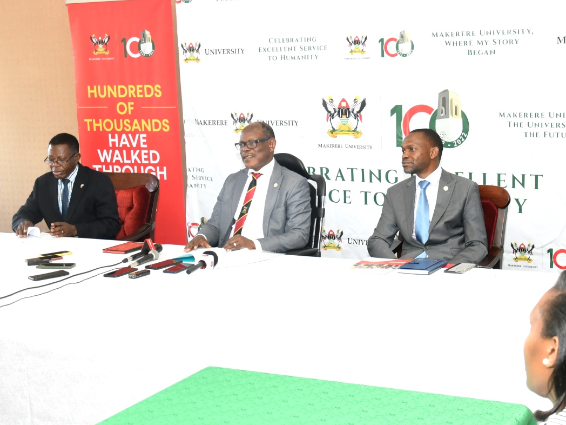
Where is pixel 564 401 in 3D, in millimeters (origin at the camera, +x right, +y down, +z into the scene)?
(431, 289, 1170)

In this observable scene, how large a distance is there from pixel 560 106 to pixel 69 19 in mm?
4024

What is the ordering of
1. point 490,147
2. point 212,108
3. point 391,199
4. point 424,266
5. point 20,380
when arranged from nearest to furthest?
point 20,380
point 424,266
point 391,199
point 490,147
point 212,108

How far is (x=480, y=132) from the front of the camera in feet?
15.5

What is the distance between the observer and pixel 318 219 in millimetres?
4105

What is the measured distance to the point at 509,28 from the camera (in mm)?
4579

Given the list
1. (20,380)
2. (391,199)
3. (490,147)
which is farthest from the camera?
(490,147)

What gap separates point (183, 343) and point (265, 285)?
0.61 meters

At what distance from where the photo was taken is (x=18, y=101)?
722 centimetres

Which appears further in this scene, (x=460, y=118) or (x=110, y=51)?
(x=110, y=51)

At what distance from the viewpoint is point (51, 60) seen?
6989mm

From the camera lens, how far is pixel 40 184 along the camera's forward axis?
477cm

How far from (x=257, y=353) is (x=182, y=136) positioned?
13.8 feet

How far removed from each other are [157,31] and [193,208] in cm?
135

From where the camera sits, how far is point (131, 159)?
609 centimetres

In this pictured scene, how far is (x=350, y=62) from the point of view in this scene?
5.08 m

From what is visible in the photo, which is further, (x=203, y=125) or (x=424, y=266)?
(x=203, y=125)

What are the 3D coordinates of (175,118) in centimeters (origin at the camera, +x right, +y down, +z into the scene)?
(-79, -70, 587)

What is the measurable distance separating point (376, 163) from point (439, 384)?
297 cm

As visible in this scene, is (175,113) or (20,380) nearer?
(20,380)

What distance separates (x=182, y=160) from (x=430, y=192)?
3.02 metres

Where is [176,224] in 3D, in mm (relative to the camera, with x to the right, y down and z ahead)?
(-825, 91, 6100)

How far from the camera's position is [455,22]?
4.74 m
